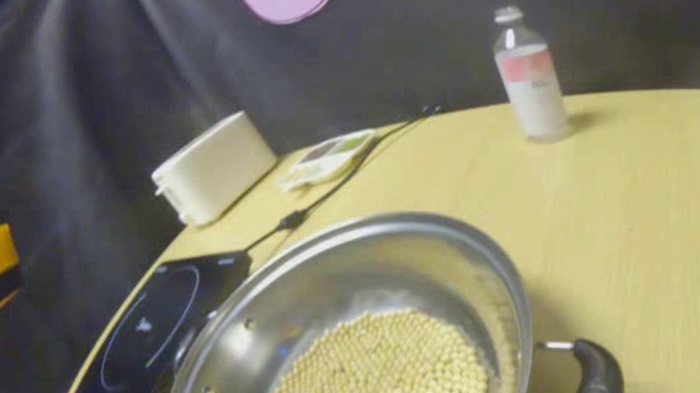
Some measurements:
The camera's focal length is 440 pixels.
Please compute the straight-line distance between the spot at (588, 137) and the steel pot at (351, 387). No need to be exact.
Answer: 41 cm
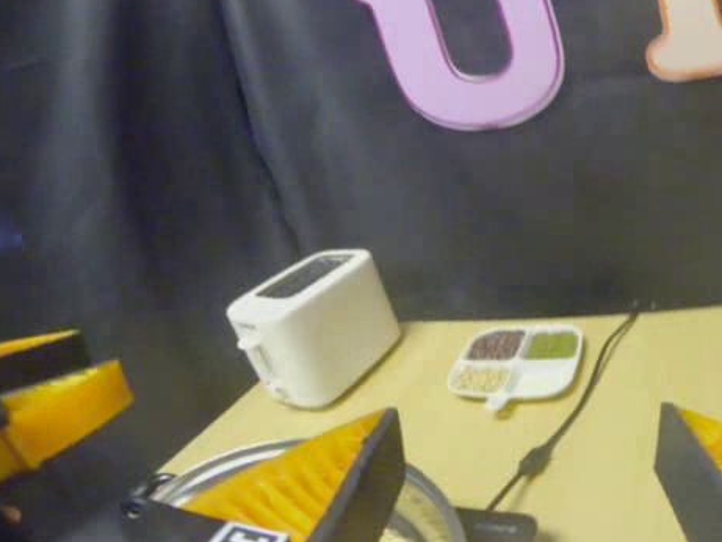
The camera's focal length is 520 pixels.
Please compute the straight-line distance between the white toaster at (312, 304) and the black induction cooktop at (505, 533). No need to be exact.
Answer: 34 cm
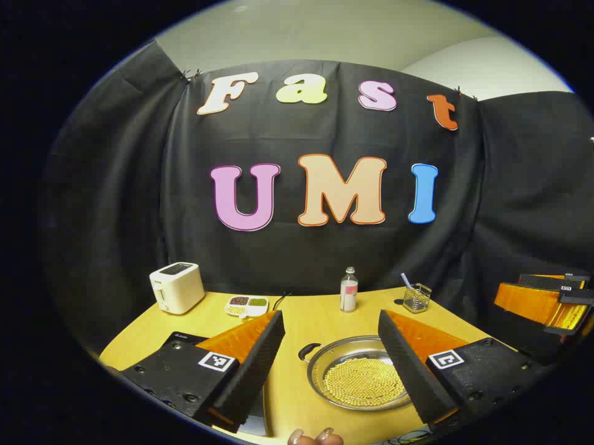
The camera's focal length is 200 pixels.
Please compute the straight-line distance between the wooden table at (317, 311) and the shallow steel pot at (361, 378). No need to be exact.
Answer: 36 cm
